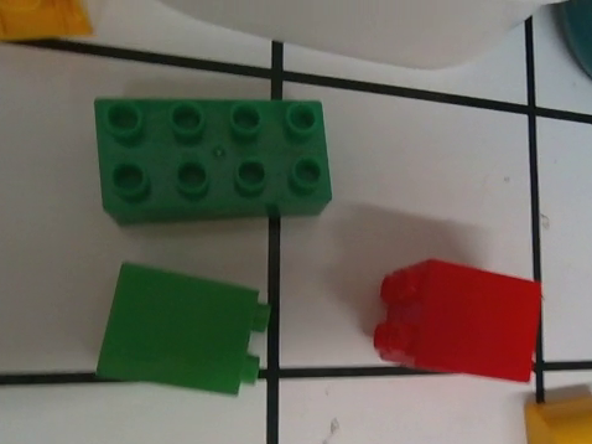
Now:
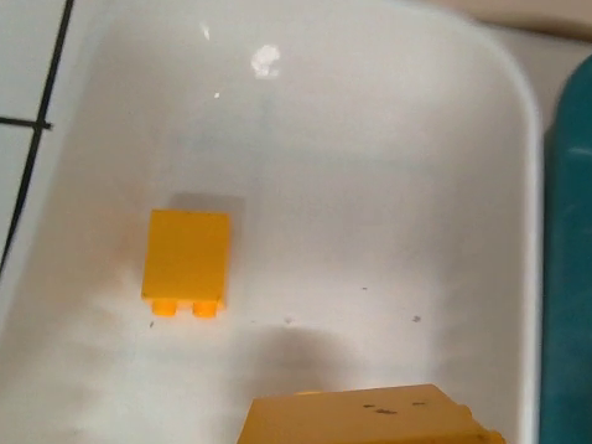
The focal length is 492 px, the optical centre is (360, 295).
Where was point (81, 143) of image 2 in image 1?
out of view
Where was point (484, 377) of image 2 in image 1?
out of view
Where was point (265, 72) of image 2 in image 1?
out of view
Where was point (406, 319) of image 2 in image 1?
out of view
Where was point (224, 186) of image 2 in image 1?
out of view
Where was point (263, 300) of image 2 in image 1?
out of view
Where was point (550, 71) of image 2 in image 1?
out of view
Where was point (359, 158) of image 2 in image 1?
out of view
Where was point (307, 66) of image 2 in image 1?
out of view
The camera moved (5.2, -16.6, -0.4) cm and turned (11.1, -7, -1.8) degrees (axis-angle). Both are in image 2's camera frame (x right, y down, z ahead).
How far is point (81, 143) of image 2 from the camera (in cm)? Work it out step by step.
Match in image 1: out of view, so can't triangulate
Depth ≈ 16.0 cm
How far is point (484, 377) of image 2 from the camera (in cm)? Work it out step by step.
Match in image 1: out of view, so can't triangulate
Depth ≈ 18.2 cm
